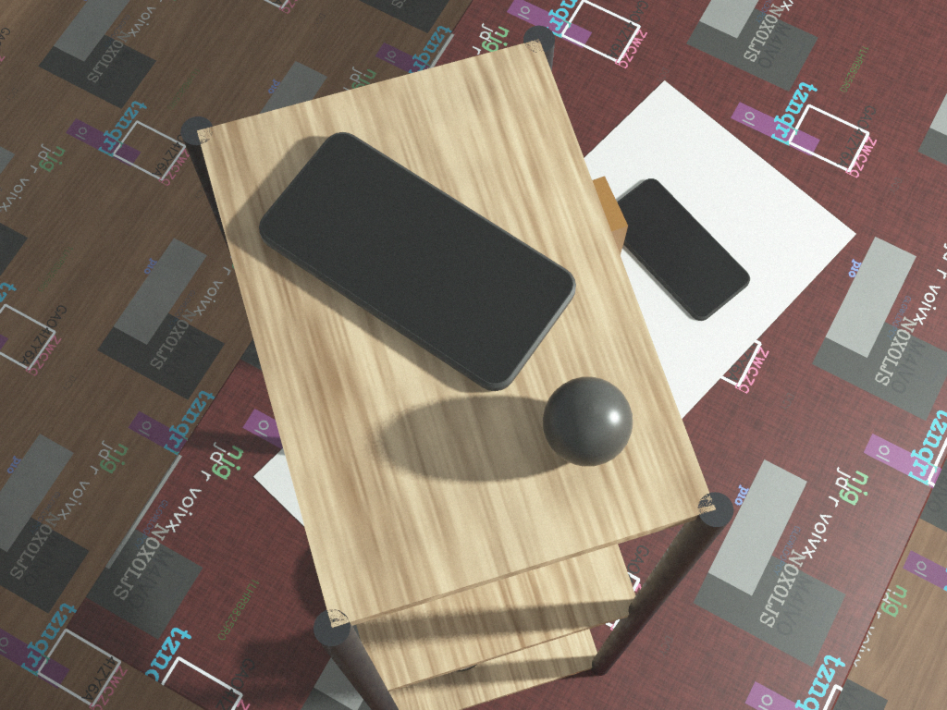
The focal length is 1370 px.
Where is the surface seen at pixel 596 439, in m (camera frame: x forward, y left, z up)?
(0.630, -0.056, -0.039)

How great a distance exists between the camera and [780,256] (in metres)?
1.386

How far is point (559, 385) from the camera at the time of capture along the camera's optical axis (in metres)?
0.679

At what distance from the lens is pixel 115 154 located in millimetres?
2318

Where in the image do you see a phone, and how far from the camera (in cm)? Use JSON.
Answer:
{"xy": [680, 250], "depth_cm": 137.9}

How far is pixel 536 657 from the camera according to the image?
124.0cm

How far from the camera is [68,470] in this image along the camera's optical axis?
7.000ft

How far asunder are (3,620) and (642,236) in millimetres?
1222

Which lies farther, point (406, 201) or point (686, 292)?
point (686, 292)

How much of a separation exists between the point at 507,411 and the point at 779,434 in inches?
27.95

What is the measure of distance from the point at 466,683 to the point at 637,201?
0.513m

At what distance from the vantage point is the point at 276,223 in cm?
69.9

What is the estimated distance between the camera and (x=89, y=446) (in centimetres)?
214.7

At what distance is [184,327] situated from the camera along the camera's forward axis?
7.262 feet

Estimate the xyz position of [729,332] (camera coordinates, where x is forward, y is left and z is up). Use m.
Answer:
(1.359, -0.254, 0.023)

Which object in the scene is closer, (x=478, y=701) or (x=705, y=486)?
(x=705, y=486)

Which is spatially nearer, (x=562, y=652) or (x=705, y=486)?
(x=705, y=486)

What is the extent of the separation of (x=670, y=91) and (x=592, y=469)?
2.847 feet
